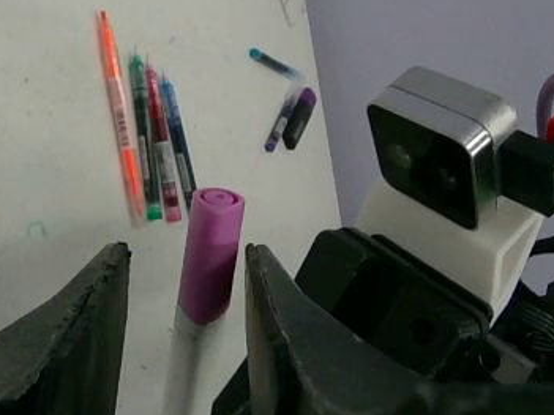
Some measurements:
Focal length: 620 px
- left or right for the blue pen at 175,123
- left
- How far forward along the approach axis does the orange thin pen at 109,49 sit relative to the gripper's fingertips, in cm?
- 24.0 cm
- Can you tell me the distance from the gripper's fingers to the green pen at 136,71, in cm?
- 30.3 cm
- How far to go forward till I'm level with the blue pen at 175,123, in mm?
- 245 mm
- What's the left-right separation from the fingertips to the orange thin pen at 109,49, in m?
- left by 0.069 m
